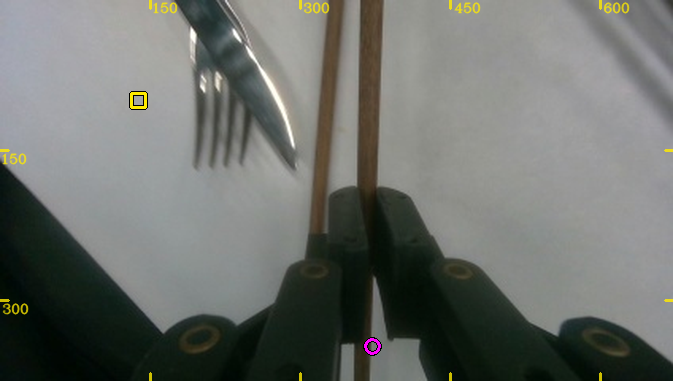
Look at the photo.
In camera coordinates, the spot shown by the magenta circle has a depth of 13.7 centimetres.
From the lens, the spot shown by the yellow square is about 14.0 centimetres away.
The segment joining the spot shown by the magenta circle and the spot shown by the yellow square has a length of 13.7 centimetres.
